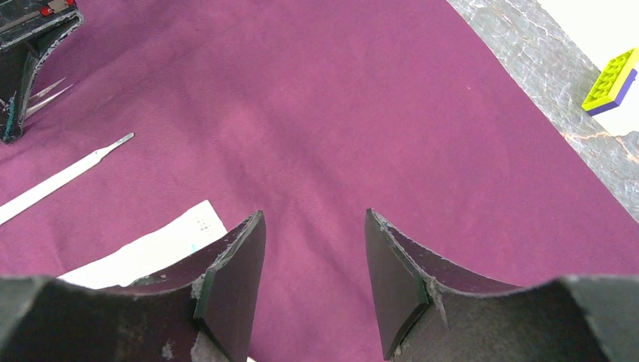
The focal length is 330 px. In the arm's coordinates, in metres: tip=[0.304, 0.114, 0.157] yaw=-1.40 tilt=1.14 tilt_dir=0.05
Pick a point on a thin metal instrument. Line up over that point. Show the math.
Thin metal instrument: at (59, 180)
Going straight down, the gripper lands at: (276, 238)
Offset right in the picture ~ -0.174 m
Offset up in the picture ~ 0.043 m
Picture right, in the arm's axes = (cos(yaw), sin(yaw)) = (cos(-1.40), sin(-1.40)) = (0.170, -0.985)
Picture up, in the arm's axes = (-sin(yaw), cos(yaw)) = (0.985, 0.170)
Move = offset right * picture right + offset up * picture up = -0.174 * (0.170, -0.985) + 0.043 * (0.985, 0.170) = (0.013, 0.179) m
New position = tip + move = (0.304, 0.114) + (0.013, 0.179) = (0.317, 0.293) m
Distance to move = sqrt(0.013**2 + 0.179**2) = 0.179 m
Lined up before moving (within 0.02 m)? 0.179 >= 0.02, so no
